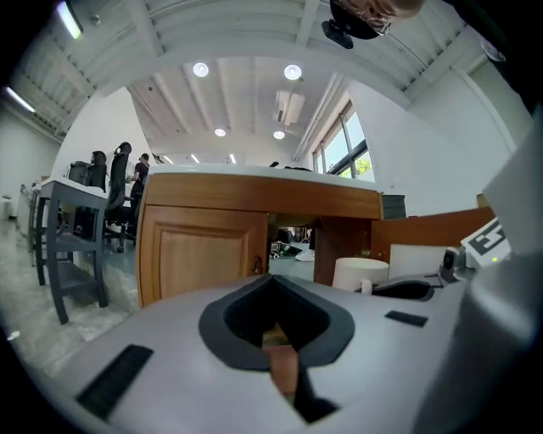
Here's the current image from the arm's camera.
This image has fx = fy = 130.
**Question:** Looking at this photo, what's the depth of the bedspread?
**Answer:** The camera can't see the bedspread from here.

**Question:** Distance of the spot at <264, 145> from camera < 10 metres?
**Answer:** yes

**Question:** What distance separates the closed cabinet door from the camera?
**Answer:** Maybe 0.21 metres.

